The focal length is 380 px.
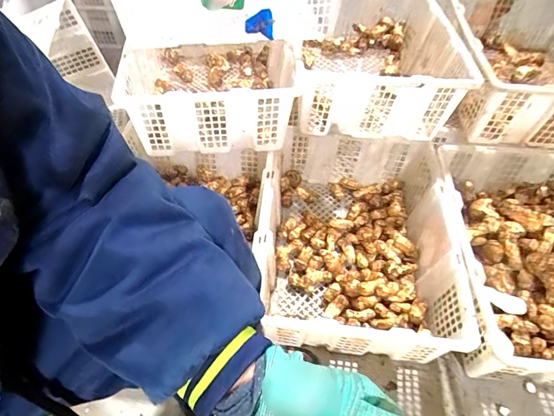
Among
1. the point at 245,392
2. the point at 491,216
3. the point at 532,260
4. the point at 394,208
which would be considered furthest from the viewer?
the point at 394,208

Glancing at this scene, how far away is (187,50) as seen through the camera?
1055mm

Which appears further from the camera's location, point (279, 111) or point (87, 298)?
point (279, 111)

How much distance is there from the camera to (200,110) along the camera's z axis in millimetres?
731

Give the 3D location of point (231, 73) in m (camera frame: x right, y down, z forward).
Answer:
(-0.120, -0.353, 1.005)

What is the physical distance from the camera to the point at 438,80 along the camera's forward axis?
708 mm

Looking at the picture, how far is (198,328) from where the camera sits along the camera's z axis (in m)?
0.25

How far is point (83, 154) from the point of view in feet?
0.84

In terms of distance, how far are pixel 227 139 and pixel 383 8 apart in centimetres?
53.8

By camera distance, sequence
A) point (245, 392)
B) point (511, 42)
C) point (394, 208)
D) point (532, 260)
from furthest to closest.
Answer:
point (511, 42)
point (394, 208)
point (532, 260)
point (245, 392)

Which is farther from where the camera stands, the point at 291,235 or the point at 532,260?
the point at 291,235

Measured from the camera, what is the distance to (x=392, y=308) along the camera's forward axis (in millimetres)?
784

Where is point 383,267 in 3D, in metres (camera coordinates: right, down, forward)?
(0.221, 0.125, 0.824)

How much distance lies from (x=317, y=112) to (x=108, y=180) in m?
0.62

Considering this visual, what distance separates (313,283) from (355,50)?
65.0 centimetres

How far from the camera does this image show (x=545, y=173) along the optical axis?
2.849 feet

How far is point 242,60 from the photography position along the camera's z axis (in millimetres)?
1031

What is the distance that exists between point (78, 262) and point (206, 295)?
0.10 m

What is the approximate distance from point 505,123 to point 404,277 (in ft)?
1.21

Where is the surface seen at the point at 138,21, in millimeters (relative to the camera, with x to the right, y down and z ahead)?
(-275, -367, 741)

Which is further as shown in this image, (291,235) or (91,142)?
(291,235)

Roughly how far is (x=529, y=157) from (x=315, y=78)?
466 mm

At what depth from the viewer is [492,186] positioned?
2.950 feet
